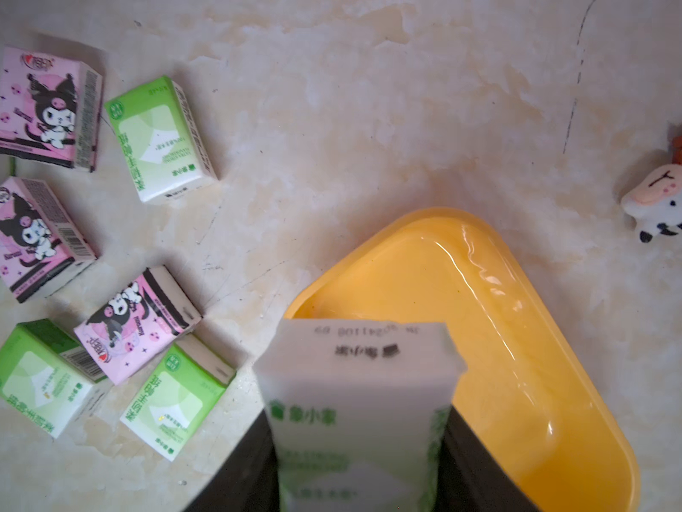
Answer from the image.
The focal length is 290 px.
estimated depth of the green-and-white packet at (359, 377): 67mm
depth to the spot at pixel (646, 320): 236mm
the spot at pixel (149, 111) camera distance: 214mm
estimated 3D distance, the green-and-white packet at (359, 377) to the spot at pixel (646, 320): 310mm
